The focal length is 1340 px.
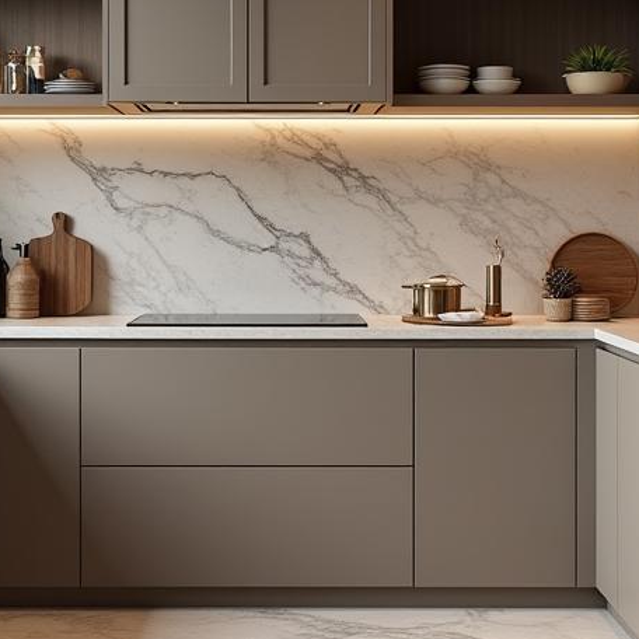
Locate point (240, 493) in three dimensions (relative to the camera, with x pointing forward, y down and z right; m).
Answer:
(3.95, 0.51, -0.23)

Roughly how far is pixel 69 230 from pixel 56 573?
3.84ft

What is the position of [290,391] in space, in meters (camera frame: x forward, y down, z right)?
(3.93, 0.21, -0.08)

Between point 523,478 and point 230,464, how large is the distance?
2.80 ft

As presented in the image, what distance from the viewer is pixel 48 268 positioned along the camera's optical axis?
446cm

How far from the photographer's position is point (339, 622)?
12.8ft

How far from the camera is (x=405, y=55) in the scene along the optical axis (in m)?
4.39

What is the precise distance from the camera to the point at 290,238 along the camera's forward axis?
451cm

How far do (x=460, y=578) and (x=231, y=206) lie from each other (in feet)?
4.68

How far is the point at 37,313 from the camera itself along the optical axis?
14.2ft

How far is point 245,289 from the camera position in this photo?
4.51m

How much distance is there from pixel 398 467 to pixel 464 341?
414mm

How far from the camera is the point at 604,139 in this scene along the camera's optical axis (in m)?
4.53

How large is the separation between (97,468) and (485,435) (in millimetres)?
1135

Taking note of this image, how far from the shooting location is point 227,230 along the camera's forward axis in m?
4.50

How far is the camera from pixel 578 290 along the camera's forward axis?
447cm

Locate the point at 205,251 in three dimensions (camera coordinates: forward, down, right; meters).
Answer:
(4.51, -0.23, -0.39)

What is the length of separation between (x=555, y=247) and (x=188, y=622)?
173 cm
